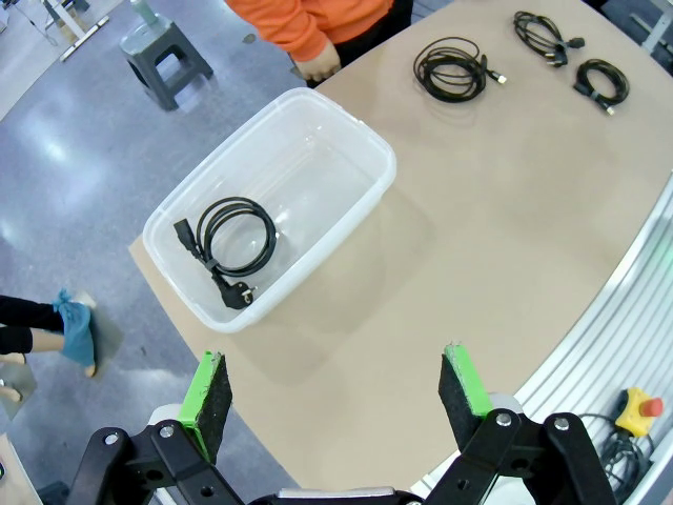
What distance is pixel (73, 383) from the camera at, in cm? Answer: 148.9 centimeters
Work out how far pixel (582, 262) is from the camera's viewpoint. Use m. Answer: 0.527 meters
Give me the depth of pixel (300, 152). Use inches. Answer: 23.9 inches
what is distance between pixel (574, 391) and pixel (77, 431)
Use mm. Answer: 1987 millimeters
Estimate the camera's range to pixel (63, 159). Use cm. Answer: 187.7 centimeters
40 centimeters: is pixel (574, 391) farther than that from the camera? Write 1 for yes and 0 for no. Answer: 1
